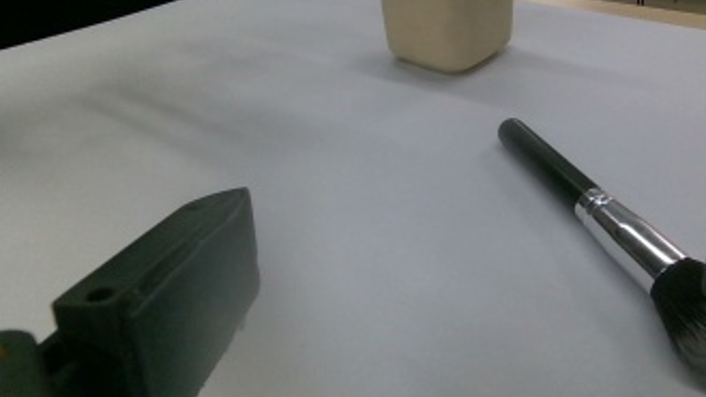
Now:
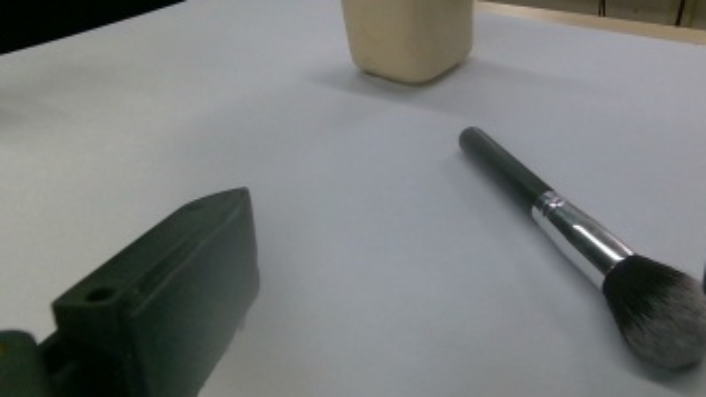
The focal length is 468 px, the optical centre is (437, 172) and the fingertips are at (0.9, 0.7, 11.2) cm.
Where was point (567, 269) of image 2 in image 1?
[613, 270]
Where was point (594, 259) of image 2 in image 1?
[643, 261]
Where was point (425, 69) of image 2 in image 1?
[464, 58]
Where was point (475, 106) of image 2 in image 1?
[514, 96]
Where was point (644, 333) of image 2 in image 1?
[699, 342]
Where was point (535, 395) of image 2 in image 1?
out of view
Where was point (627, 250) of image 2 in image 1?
[678, 252]
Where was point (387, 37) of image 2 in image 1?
[425, 25]
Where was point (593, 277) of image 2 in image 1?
[641, 280]
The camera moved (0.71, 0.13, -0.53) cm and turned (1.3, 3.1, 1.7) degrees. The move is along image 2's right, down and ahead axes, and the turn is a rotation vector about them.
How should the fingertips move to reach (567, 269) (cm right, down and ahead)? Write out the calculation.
In image 1: (613, 270)
Lens distortion: small
Without the rotation = (613, 270) rotated by (-1.3, -3.1, -1.7) degrees = (588, 274)
Disparity in x = 588 - 567 = 21 px
Pixels from centre = 588 - 437 = 151 px
Depth = (focal length · move right - pixels from centre · move ahead) / disparity = (468 · 0.71 - 151 · (-0.53)) / 21 = (332.28 - (-80.03)) / 21 = 412.31 / 21 = 19.6 cm
Right of the camera = (x - centre x) · depth / focal length = (567 - 437) · 19.6 / 468 = 5.4 cm
Down from the camera = (y - centre y) · depth / focal length = (269 - 172) · 19.6 / 468 = 4.1 cm
From the fingertips = (right, down, depth) - fingertips = (5.4, 4.1, 19.6) - (0.9, 0.7, 11.2) = (4.5, 3.4, 8.4) cm
If I closed now, would that point be between the fingertips? no
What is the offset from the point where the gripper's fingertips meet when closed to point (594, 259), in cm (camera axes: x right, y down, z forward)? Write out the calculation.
In image 1: (643, 261)
Lens distortion: small
Without the rotation = (643, 261) rotated by (-1.3, -3.1, -1.7) degrees = (617, 264)
Disparity in x = 617 - 594 = 23 px
Pixels from centre = 617 - 437 = 180 px
Depth = (focal length · move right - pixels from centre · move ahead) / disparity = (468 · 0.71 - 180 · (-0.53)) / 23 = (332.28 - (-95.4)) / 23 = 427.68 / 23 = 18.6 cm
Right of the camera = (x - centre x) · depth / focal length = (594 - 437) · 18.6 / 468 = 6.2 cm
Down from the camera = (y - centre y) · depth / focal length = (259 - 172) · 18.6 / 468 = 3.5 cm
From the fingertips = (right, down, depth) - fingertips = (6.2, 3.5, 18.6) - (0.9, 0.7, 11.2) = (5.3, 2.8, 7.4) cm
If I closed now, would that point be between the fingertips? no
